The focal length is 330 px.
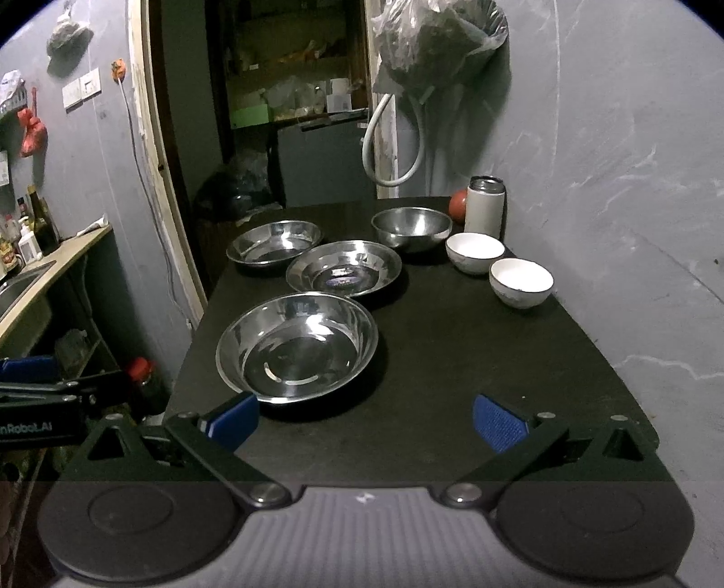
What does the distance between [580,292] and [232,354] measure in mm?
423

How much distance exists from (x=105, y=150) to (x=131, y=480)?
47.27 inches

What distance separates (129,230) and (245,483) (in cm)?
122.4

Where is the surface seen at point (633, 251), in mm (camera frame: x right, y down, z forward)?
(276, -63, 262)

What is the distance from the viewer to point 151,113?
2.455 ft

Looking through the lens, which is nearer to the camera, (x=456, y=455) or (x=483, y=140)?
(x=456, y=455)

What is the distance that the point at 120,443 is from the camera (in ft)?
0.213

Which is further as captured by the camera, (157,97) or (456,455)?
(157,97)

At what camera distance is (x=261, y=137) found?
186.7 cm

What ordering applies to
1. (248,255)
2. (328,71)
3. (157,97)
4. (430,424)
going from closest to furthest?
1. (430,424)
2. (248,255)
3. (157,97)
4. (328,71)

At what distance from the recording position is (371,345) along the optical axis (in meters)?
0.318

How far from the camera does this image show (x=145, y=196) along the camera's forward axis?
87.5cm

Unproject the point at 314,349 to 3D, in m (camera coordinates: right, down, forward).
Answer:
(-0.057, 0.040, 0.361)

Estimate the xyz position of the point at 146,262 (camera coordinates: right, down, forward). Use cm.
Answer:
(-78.9, -18.0, 100.4)

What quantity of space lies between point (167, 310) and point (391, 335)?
1.103 m

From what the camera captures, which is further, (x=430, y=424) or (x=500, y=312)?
(x=500, y=312)

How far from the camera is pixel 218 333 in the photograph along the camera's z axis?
0.397 m

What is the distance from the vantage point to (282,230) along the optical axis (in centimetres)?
59.3

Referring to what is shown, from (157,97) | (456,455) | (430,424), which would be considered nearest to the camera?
(456,455)

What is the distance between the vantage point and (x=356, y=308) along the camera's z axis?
370 millimetres

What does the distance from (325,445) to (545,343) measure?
0.268m

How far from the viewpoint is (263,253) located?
1.864ft

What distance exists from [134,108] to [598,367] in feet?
4.136
